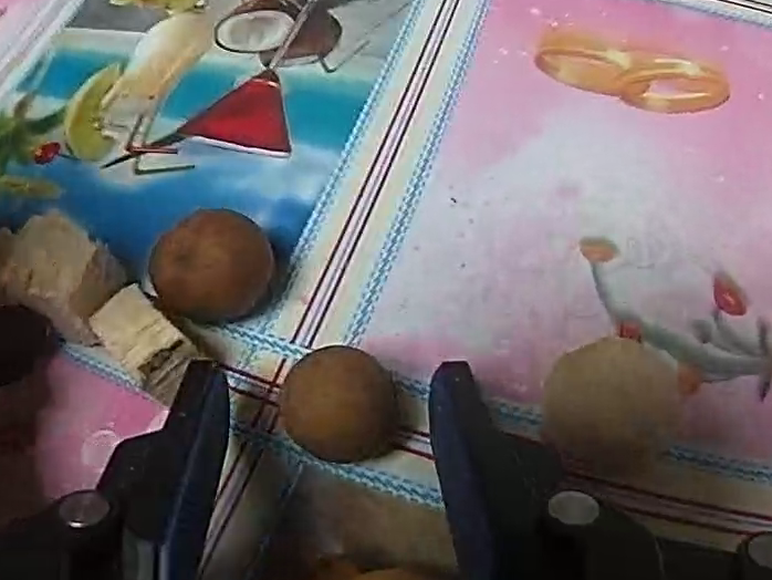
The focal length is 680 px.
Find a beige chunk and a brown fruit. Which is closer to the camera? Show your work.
Beige chunk: at (609, 411), depth ≈ 10.4 cm
Brown fruit: at (210, 266), depth ≈ 12.8 cm
Depths: 10.4 < 12.8
Closer: beige chunk
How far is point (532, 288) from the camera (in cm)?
13.4
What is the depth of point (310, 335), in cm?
13.8
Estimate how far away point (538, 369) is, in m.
0.12
